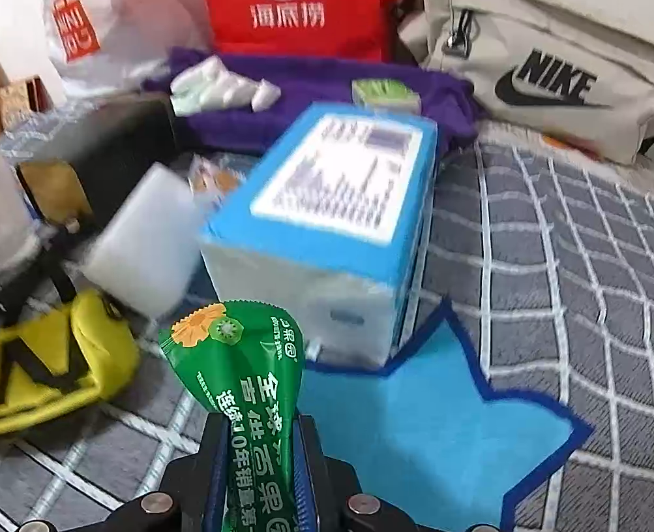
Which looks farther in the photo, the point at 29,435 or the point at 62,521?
the point at 29,435

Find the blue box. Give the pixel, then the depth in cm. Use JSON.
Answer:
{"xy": [338, 213], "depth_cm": 17.7}

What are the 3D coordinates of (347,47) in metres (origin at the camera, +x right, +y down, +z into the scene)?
(0.034, -0.267, 0.439)

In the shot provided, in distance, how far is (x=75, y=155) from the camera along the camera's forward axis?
0.752ft

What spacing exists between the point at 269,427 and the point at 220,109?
1.184ft

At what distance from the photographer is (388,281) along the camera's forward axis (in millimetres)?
153

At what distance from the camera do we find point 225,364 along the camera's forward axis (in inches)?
4.75

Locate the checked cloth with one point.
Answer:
(644,403)

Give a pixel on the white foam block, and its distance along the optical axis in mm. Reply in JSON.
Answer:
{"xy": [148, 246], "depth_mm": 189}

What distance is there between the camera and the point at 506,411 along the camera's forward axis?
0.16m

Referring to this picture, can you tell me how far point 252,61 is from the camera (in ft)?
1.53

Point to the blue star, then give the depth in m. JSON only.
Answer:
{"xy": [422, 429], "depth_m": 0.160}

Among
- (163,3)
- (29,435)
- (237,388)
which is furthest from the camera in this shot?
(163,3)

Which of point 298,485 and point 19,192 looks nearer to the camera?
point 298,485

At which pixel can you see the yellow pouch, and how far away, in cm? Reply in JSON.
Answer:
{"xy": [44, 376], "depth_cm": 15.3}

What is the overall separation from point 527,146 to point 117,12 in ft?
1.64

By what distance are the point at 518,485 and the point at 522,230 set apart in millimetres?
174

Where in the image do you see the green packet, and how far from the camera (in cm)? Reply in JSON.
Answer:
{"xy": [253, 448], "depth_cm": 10.5}

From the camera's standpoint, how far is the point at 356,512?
0.07 meters

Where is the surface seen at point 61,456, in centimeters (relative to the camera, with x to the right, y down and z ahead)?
(-12.3, 8.7, 14.2)

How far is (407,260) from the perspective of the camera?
6.58 inches

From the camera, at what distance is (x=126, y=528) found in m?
0.06

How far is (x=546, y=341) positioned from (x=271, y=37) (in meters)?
0.46
